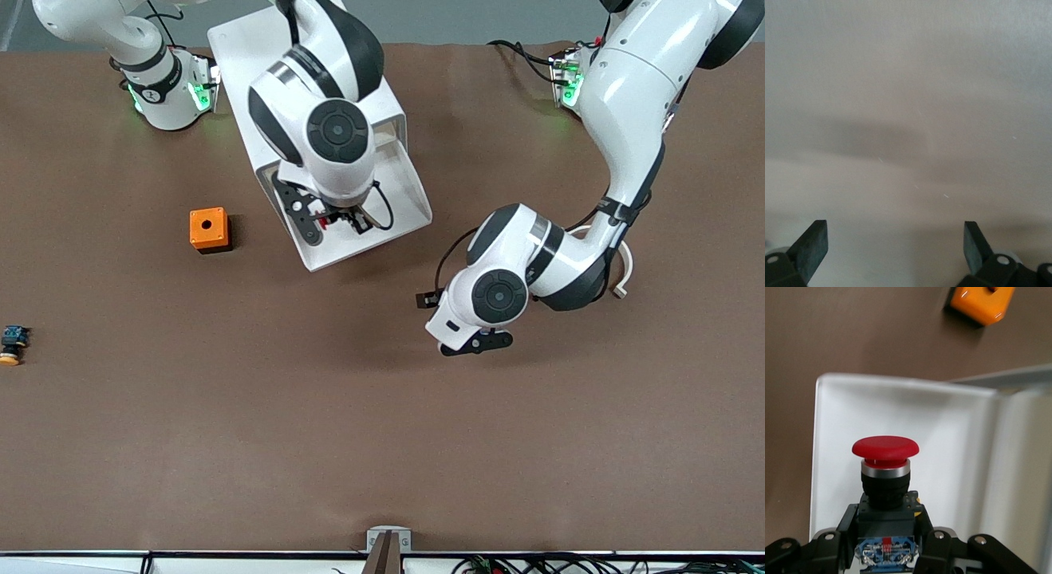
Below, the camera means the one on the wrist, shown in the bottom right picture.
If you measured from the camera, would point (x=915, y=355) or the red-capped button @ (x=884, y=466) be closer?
Closer: the red-capped button @ (x=884, y=466)

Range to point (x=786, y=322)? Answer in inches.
The camera is 12.8 in from point (x=786, y=322).

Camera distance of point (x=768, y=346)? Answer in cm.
Around 32.5 cm.

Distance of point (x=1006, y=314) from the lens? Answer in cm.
That's 43.3 cm.

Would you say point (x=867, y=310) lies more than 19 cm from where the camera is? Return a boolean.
true

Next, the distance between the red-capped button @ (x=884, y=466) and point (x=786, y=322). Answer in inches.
~12.2 in

